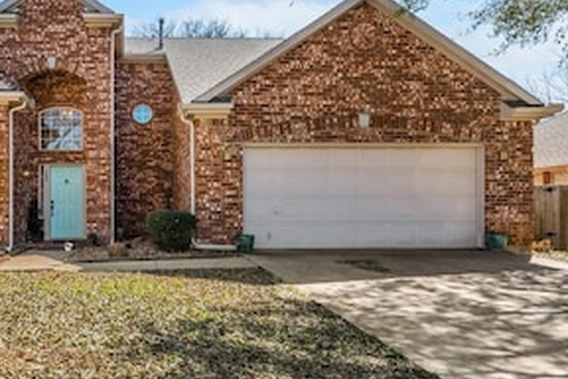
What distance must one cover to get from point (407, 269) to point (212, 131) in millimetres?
4762

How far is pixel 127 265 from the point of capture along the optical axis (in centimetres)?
1022

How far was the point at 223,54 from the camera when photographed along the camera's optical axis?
17.3 metres

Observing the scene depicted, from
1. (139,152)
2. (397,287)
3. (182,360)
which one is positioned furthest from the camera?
(139,152)

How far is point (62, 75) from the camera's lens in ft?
47.7

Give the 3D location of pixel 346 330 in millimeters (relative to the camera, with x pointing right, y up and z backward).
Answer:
(596, -1499, -6317)

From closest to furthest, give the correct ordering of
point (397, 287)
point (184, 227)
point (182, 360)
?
point (182, 360), point (397, 287), point (184, 227)

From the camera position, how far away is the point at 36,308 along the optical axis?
246 inches

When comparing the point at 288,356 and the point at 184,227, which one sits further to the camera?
the point at 184,227

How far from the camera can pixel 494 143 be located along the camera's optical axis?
1392cm

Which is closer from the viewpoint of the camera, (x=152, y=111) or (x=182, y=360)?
(x=182, y=360)

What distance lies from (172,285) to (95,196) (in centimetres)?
675

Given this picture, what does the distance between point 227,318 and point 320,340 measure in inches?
44.4

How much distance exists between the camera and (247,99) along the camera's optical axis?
1250cm

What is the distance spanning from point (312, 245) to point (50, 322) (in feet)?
25.3

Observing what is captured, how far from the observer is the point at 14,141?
41.3 feet

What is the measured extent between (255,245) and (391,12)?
5.78m

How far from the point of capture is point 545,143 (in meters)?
26.0

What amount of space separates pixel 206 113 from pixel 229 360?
7.94 m

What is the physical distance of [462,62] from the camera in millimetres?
13826

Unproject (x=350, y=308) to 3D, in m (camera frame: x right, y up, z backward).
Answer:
(0.74, -1.49, -7.42)

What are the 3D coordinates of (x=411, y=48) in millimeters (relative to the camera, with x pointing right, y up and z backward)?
(2575, 3046, -13516)

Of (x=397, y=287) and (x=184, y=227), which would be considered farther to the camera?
(x=184, y=227)
